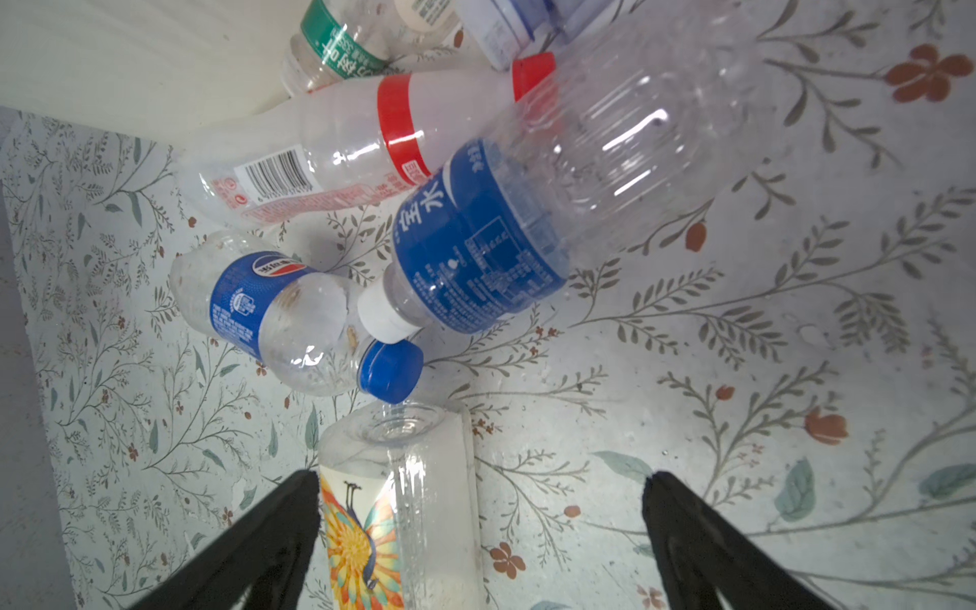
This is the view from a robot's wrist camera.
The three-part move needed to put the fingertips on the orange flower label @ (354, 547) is 5 cm to the left, 6 cm down and 2 cm forward.
